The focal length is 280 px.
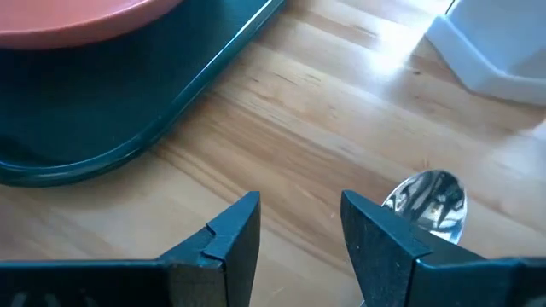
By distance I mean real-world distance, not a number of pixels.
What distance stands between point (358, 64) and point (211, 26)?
123 mm

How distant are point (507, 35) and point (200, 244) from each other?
21.7 cm

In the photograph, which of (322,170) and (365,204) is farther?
(322,170)

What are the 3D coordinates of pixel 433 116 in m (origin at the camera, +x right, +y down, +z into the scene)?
(0.112, -0.028, 0.200)

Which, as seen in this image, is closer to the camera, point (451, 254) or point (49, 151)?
point (451, 254)

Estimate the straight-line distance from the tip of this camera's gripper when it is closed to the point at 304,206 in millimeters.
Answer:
55

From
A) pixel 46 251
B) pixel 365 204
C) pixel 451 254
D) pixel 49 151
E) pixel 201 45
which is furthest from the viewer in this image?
pixel 201 45

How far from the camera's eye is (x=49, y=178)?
135 mm

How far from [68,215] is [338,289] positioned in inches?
5.92

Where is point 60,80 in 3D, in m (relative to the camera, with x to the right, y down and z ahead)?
(-0.150, -0.051, 0.190)

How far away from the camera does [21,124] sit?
172mm

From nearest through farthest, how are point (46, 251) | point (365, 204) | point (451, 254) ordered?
point (451, 254) → point (365, 204) → point (46, 251)

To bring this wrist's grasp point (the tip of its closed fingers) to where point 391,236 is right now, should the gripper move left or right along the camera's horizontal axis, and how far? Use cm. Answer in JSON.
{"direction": "right", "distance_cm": 1.8}

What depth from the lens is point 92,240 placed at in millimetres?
146

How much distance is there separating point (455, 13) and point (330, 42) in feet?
0.294

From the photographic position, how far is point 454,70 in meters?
0.215

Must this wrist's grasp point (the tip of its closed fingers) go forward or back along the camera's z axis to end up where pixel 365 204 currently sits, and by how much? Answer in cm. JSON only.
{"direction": "back", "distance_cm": 1.8}

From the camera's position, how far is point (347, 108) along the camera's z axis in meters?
0.198

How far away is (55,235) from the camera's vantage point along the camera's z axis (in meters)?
0.145

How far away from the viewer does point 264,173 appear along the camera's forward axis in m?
0.170

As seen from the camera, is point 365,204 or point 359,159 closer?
point 365,204

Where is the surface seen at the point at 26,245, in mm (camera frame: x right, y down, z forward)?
(-130, 46, 142)

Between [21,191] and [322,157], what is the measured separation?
17.5cm

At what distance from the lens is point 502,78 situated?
18.7 centimetres

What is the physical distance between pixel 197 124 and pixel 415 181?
137 mm

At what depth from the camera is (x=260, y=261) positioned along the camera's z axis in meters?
0.147

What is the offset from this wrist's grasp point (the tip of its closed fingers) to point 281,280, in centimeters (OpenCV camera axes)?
(-0.9, 4.6, 3.4)
